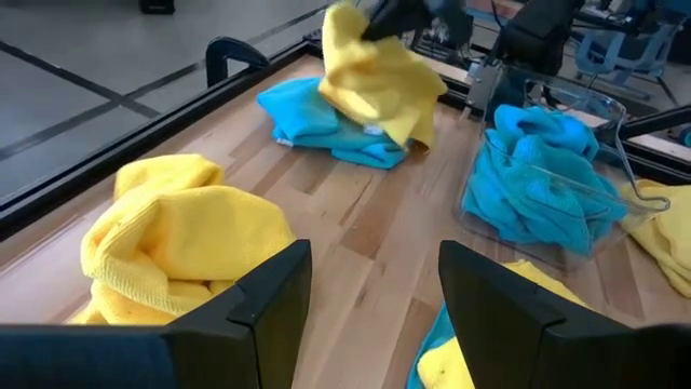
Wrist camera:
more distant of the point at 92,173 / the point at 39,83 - the point at 39,83
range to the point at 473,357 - 8.3 cm
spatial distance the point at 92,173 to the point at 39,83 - 217.0 cm
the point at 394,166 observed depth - 44.8 cm
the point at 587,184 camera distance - 36.5 cm
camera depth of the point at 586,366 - 4.9 cm
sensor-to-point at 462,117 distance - 58.1 cm
